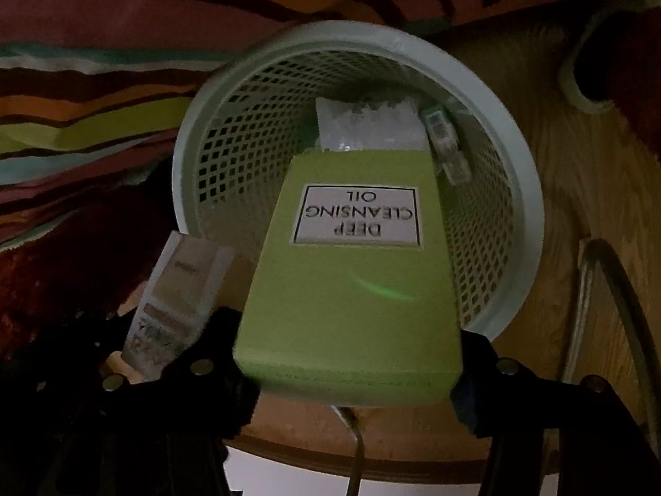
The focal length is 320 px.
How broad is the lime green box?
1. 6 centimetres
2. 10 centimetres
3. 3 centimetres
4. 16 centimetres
1
